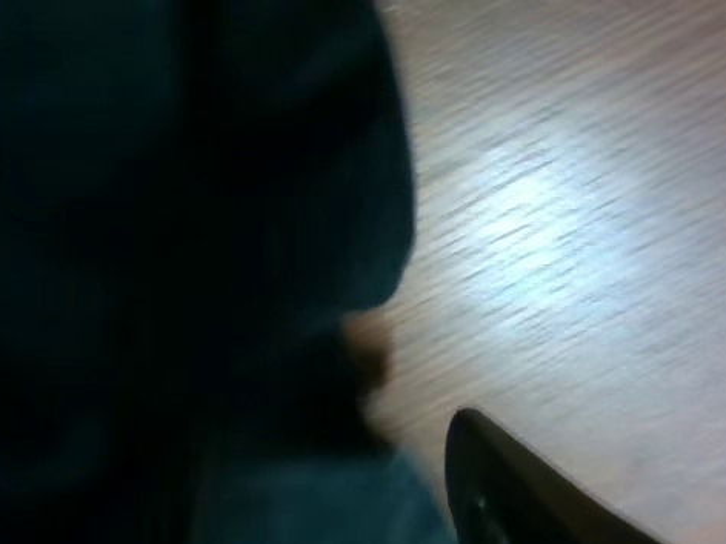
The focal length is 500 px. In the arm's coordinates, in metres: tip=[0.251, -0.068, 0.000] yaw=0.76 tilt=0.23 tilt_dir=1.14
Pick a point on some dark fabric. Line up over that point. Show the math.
Dark fabric: at (126, 189)
Where the gripper would land: (314, 423)
Gap right in the image ≈ -0.030 m
Gap up in the image ≈ 0.051 m
Image right, in the arm's axes = (cos(yaw), sin(yaw)) = (cos(0.76), sin(0.76)) = (0.725, 0.689)
Image up, in the arm's axes = (-sin(yaw), cos(yaw)) = (-0.689, 0.725)
Move = gap right × image right + gap up × image up = -0.030 × (0.725, 0.689) + 0.051 × (-0.689, 0.725) = (-0.057, 0.016) m
Target = tip + move = (0.251, -0.068) + (-0.057, 0.016) = (0.194, -0.052) m
Length of the move = √((-0.057)² + 0.016²) = 0.059 m
Already lined up (within 0.02 m)? 0.059 ≥ 0.02, so no
